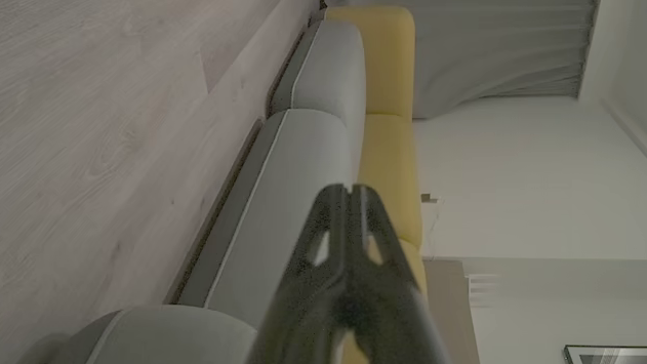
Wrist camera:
Input: Estimate the camera's range to the surface at <321, 6>. In centimetres, please.
Output: 354
Input: Tell me how far into the scene the surface at <201, 148> sits, measured from the camera. In centimetres, please.
Output: 138
Input: distance from camera to the surface at <241, 229> (centimetres)?
Output: 132
Input: What's the depth of the surface at <502, 91> in this frame (centimetres)?
Output: 390
